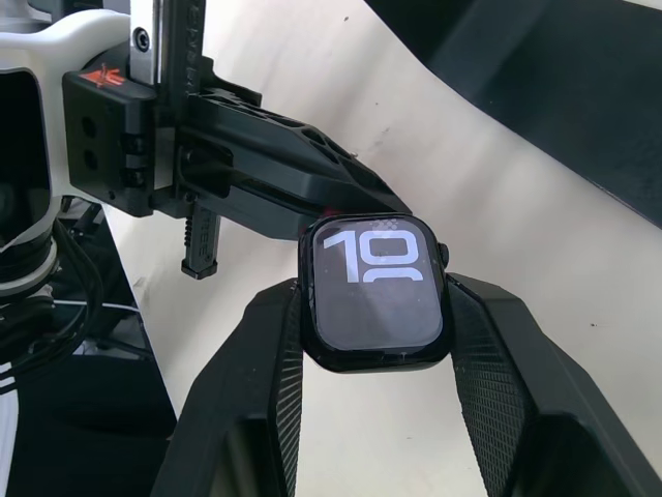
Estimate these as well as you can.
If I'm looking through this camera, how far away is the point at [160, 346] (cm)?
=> 33.5cm
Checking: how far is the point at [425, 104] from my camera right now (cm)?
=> 19.6cm
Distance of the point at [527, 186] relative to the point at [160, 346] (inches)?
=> 11.8in
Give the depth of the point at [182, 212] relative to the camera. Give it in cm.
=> 13.3cm
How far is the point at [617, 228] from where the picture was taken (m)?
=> 0.132m
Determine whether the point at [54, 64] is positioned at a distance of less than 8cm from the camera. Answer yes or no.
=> No
